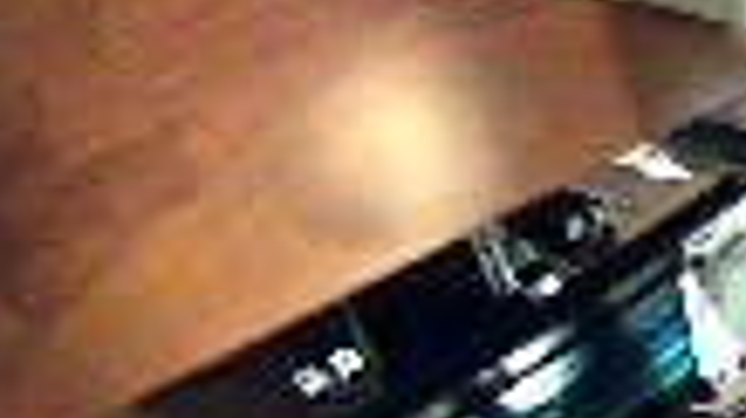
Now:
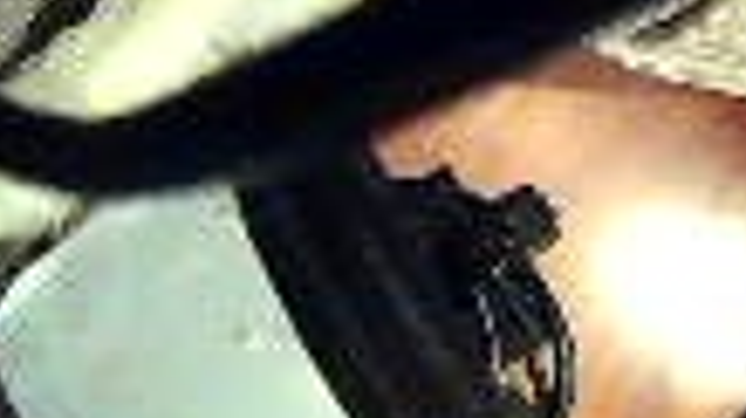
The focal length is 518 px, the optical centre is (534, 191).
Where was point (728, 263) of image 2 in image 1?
[408, 133]
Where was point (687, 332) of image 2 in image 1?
[366, 168]
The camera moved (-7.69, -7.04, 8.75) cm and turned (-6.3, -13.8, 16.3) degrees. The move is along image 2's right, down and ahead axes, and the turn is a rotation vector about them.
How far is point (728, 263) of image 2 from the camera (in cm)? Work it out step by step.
Match in image 1: (408, 133)
Lens distortion: too large to triangulate
Estimated depth ≈ 16.8 cm
